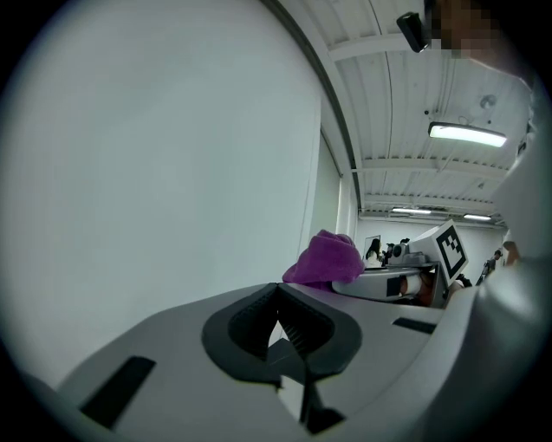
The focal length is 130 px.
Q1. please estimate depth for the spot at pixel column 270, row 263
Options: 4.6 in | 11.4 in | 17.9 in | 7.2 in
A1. 17.9 in

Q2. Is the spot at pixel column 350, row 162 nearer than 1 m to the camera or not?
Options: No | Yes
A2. No

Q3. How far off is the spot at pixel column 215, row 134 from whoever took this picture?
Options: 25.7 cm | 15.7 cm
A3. 25.7 cm

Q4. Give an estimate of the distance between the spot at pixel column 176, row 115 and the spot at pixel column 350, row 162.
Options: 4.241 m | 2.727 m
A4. 2.727 m

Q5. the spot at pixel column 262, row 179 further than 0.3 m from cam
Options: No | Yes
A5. Yes

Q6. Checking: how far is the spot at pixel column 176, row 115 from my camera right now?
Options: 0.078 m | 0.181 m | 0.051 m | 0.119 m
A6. 0.181 m

